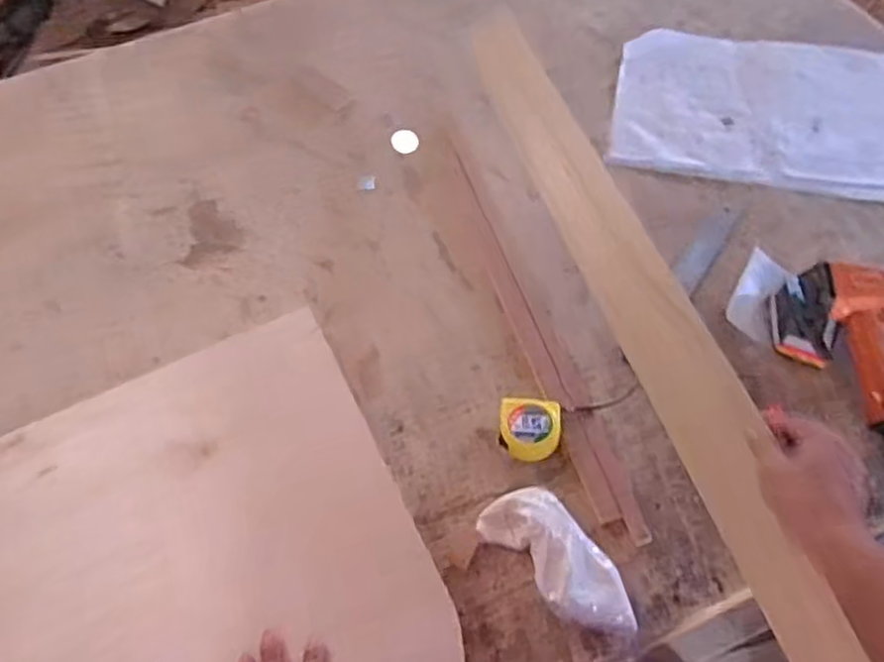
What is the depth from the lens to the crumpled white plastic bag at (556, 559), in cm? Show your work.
Edge pixels: (498, 497), (637, 631)
Physical size across the view ≈ 19.4 cm
Size in the image = √((637 − 498)² + (631 − 497)²) = 193 px
Focal length ≈ 690 px
Depth = focal length × physical size / size in the image = 690 × 19.4 / 193 = 69.4 cm
